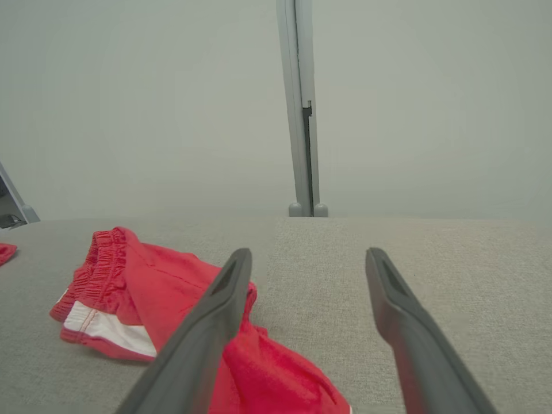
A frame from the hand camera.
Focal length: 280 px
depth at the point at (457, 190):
670 millimetres
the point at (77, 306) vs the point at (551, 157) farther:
the point at (551, 157)
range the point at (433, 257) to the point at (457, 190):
446 millimetres
